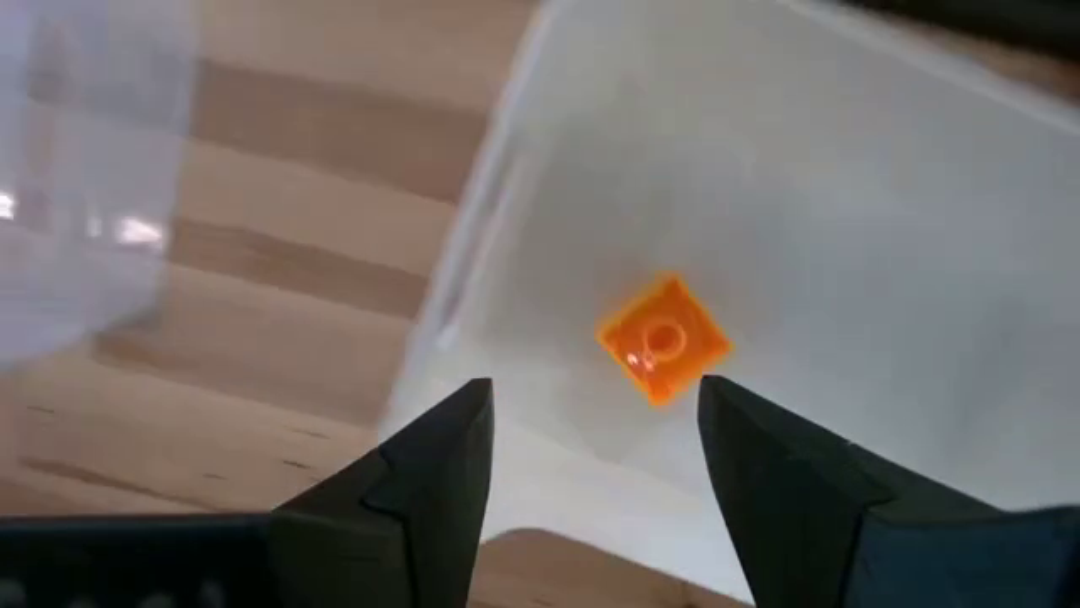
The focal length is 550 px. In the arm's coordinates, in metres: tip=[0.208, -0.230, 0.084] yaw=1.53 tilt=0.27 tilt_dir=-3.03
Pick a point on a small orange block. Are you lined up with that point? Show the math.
Small orange block: at (662, 340)
Spot straight below the gripper: (588, 330)
Offset right in the picture ≈ 0.022 m
Offset up in the picture ≈ 0.001 m
Picture right, in the arm's axes = (cos(yaw), sin(yaw)) = (cos(1.53), sin(1.53)) = (0.041, 0.999)
Picture up, in the arm's axes = (-sin(yaw), cos(yaw)) = (-0.999, 0.041)
Move = offset right * picture right + offset up * picture up = 0.022 * (0.041, 0.999) + 0.001 * (-0.999, 0.041) = (0.000, 0.022) m
Target = tip + move = (0.208, -0.230) + (0.000, 0.022) = (0.208, -0.208) m
Distance to move = sqrt(0.000^2 + 0.022^2) = 0.022 m
Lined up (within 0.02 m)? 0.022 >= 0.02, so no
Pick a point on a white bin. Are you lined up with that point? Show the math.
White bin: at (878, 238)
Spot straight below the gripper: (588, 330)
Offset right in the picture ≈ 0.103 m
Offset up in the picture ≈ 0.034 m
Picture right, in the arm's axes = (cos(yaw), sin(yaw)) = (cos(1.53), sin(1.53)) = (0.041, 0.999)
Picture up, in the arm's axes = (-sin(yaw), cos(yaw)) = (-0.999, 0.041)
Move = offset right * picture right + offset up * picture up = 0.103 * (0.041, 0.999) + 0.034 * (-0.999, 0.041) = (-0.030, 0.104) m
Target = tip + move = (0.208, -0.230) + (-0.030, 0.104) = (0.178, -0.126) m
Distance to move = sqrt((-0.030)^2 + 0.104^2) = 0.108 m
Lined up (within 0.02 m)? 0.108 >= 0.02, so no
